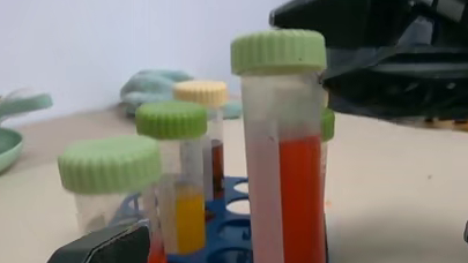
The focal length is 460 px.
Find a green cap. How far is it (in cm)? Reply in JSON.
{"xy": [113, 165], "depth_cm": 14.3}
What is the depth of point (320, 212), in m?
0.167
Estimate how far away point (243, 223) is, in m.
0.275
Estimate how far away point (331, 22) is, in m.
0.226
